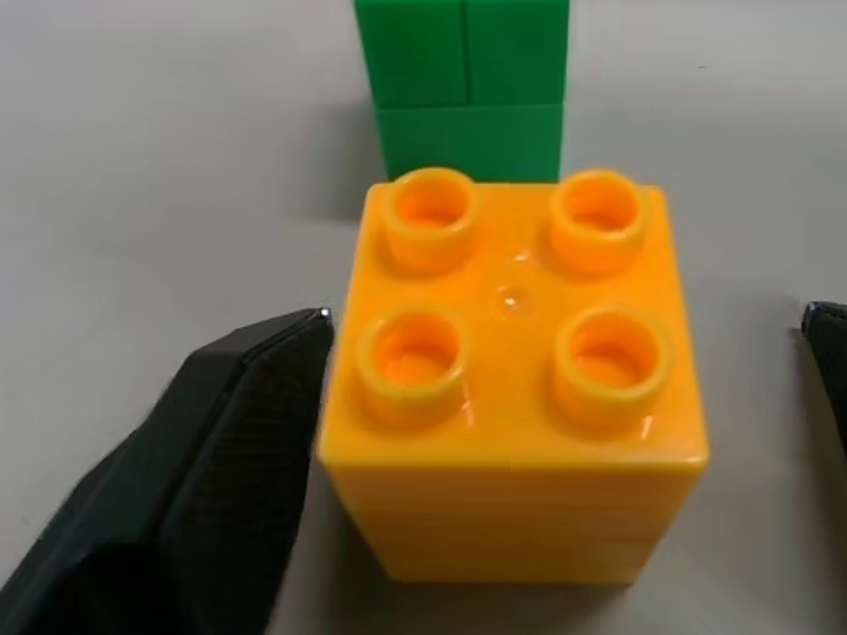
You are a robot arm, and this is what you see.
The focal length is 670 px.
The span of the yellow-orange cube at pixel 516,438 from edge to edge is 3.5 cm.
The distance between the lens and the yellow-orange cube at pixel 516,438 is 6.0 cm.
